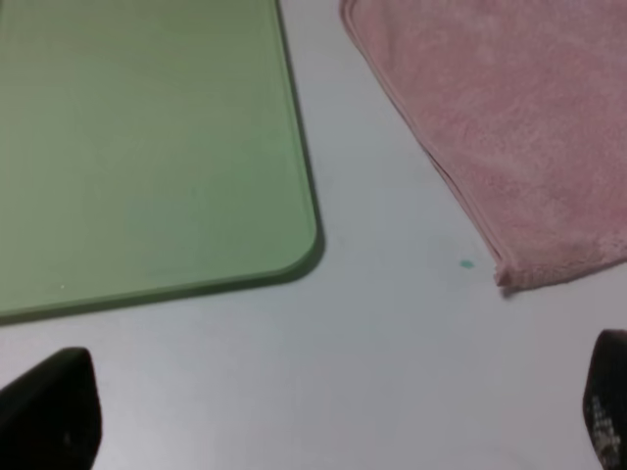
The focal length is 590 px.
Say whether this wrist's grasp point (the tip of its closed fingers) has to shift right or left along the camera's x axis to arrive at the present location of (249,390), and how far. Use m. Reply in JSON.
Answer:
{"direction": "left", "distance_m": 0.045}

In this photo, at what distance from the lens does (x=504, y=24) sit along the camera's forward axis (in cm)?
52.3

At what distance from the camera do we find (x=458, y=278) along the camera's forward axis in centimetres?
39.7

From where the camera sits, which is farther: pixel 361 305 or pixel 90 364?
pixel 361 305

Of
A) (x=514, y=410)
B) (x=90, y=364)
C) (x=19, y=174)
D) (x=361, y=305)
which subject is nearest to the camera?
(x=90, y=364)

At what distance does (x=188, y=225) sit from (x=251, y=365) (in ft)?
0.381

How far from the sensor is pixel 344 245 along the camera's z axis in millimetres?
414

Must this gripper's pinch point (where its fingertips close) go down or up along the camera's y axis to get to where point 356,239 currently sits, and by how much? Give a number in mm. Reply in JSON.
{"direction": "up", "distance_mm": 30}

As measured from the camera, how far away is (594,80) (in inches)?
18.24

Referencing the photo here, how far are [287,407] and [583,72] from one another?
13.47 inches

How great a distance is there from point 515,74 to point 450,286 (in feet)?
0.637

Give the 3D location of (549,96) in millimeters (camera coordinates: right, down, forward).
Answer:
(176, -108, 457)

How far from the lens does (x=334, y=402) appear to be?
1.159ft

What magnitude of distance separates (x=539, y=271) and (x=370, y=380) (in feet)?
0.425

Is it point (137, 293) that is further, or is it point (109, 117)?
point (109, 117)

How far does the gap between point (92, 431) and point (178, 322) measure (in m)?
0.269

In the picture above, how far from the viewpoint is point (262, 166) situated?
17.77 inches

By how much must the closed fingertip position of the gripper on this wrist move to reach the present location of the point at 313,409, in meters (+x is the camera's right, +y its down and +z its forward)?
(-0.006, 0.071, 0.228)

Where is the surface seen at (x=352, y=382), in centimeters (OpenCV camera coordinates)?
(2.1, 8.7, 36.0)

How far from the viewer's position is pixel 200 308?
39.0cm

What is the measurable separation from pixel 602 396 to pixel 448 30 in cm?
46.4

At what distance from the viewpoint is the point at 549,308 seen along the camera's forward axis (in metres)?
0.383

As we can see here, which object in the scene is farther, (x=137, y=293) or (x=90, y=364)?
(x=137, y=293)

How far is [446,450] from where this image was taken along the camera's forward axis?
33.7 centimetres

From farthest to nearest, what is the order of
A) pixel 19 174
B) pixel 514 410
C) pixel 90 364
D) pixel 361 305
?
1. pixel 19 174
2. pixel 361 305
3. pixel 514 410
4. pixel 90 364

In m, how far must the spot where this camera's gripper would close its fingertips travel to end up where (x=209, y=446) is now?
0.244

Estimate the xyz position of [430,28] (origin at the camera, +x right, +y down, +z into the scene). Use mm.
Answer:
(99, -185, 528)
